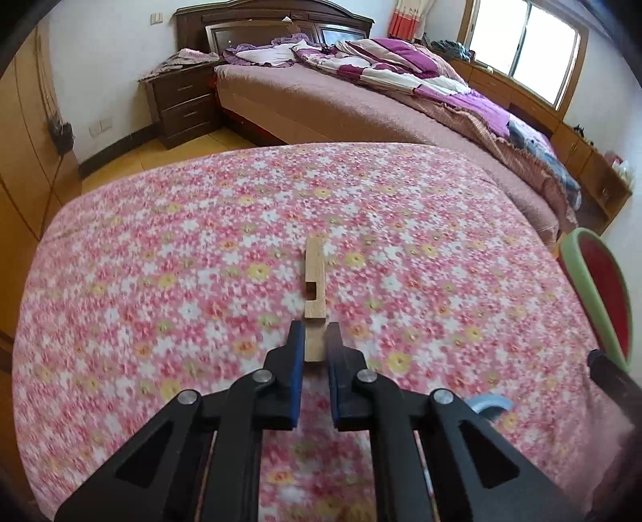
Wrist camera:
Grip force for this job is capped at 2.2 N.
Of the flowered bedspread at (200, 249) and the point at (380, 183), is the latter farther from the camera? Write 1 for yes and 0 for no. Answer: 1
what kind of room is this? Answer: a bedroom
How far away from the viewer does the point at (178, 158) sit? Answer in a sentence. Answer: The range from the camera to the point at (178, 158) is 1180 millimetres.
Does the camera see the wooden strip at (314, 281) from a shorter distance than the point at (263, 158)? Write 1 for yes and 0 for no. Answer: 1
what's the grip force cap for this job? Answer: The grip force cap is 2.2 N.
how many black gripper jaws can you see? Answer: There are two black gripper jaws.
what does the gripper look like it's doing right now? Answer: It seems to be gripping or lining up a notched piece of light wood.
